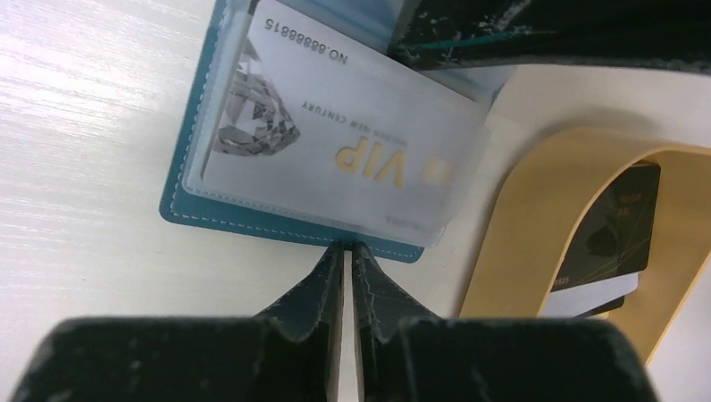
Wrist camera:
Distance of the card holder @ [242, 222] from the lens?
1: 846 mm
2: 127 mm
3: 450 mm
4: 240 mm
=> 2
How long would a straight line from pixel [77, 219] to the pale card @ [331, 141] be?
1: 80 mm
2: 56 mm
=> 1
Estimate how far from the lens the dark credit card @ [612, 230] is.
1: 179 mm
2: 90 mm
=> 1
How far into the scene is pixel [387, 93], counting from the camera?
1: 122 mm
2: 56 mm
3: 12 mm
4: 26 mm
=> 1
Which is nearer to the camera, would you say: pixel [688, 193] or the pale card @ [331, 141]?
1: the pale card @ [331, 141]
2: pixel [688, 193]
=> 1
What's the camera's distance to pixel [77, 219]?
1: 113 mm
2: 12 mm
3: 54 mm
4: 26 mm
=> 1
